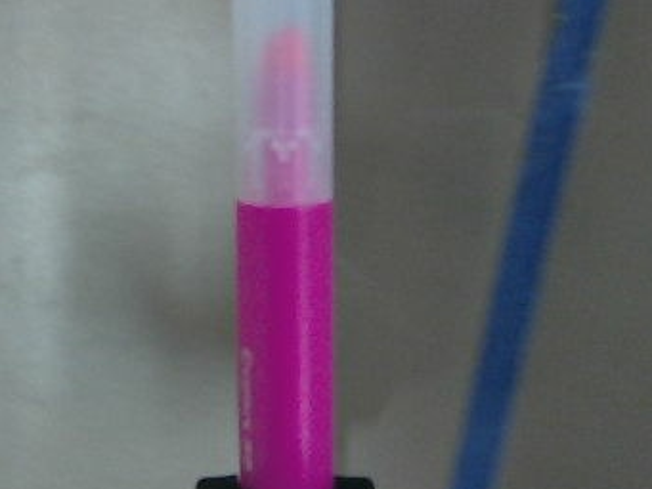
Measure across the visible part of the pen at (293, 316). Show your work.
Real span ~ 1.5 cm
Edges: (238, 317), (332, 316)
Span in pixels = sqrt((332 - 238)**2 + (317 - 316)**2) = 94 px
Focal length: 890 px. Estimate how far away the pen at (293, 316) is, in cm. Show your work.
Depth = focal length * real span / span in pixels = 890 * 1.5 / 94 = 14.2 cm
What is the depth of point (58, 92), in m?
0.19
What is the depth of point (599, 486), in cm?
20.7
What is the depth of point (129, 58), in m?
0.19
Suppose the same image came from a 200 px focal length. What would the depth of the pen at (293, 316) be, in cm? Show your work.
Depth = focal length * real span / span in pixels = 200 * 1.5 / 94 = 3.2 cm
